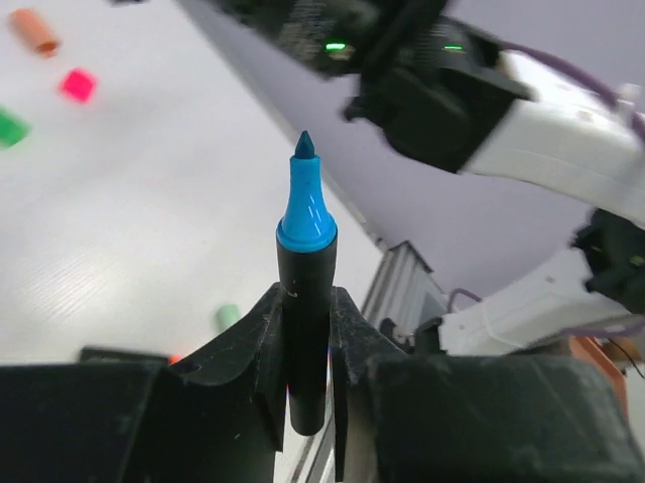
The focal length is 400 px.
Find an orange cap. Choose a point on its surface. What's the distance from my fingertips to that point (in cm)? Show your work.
Where the fingertips would meet: at (309, 290), depth ≈ 14.9 cm
Orange cap: at (27, 24), depth ≈ 39.6 cm
Ahead = object depth - fingertip depth = 39.6 - 14.9 = 24.7 cm
Right of the fingertips ≈ -29.6 cm
Down from the fingertips ≈ -24.2 cm
Distance = √(ahead² + right² + down²) = √(24.7² + (-29.6)² + (-24.2)²) = 45.5 cm
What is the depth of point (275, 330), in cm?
9.7
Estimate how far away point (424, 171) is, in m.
0.70
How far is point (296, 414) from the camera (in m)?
0.13
